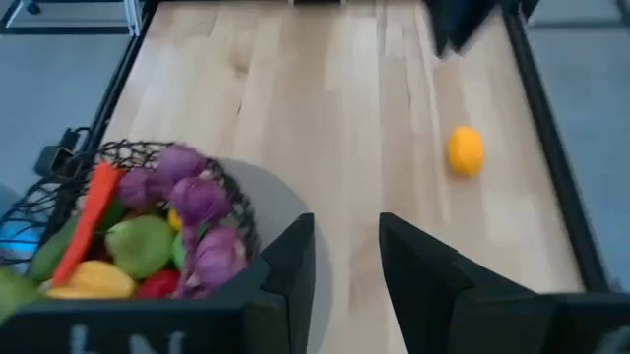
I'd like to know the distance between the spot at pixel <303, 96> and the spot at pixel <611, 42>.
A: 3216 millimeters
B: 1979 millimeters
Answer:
B
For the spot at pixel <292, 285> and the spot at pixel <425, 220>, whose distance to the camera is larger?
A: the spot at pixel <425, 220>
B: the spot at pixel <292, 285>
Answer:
A
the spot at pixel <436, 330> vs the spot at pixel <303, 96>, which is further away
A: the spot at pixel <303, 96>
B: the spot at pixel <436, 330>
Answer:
A
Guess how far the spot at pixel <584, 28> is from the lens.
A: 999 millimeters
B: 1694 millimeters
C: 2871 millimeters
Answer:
B
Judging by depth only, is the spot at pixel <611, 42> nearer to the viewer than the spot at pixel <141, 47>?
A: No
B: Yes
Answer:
A
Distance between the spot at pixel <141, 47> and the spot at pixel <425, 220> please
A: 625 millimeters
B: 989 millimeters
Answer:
A
